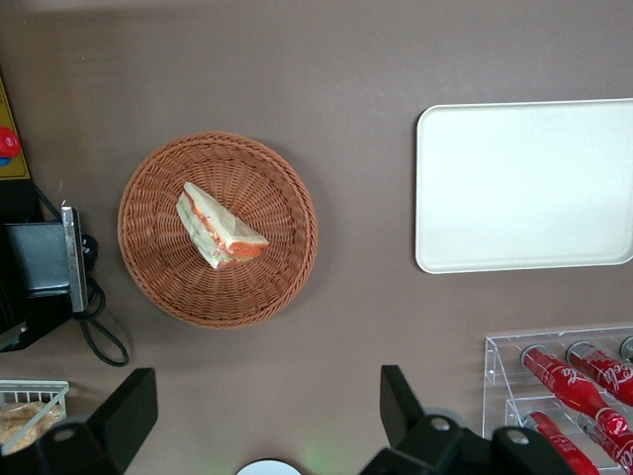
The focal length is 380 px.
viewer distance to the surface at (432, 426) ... 10.3 cm.
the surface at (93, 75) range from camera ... 56.3 cm.
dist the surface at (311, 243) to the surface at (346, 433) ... 38.2 cm.
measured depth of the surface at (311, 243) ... 57.2 cm.
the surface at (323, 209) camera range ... 61.6 cm.
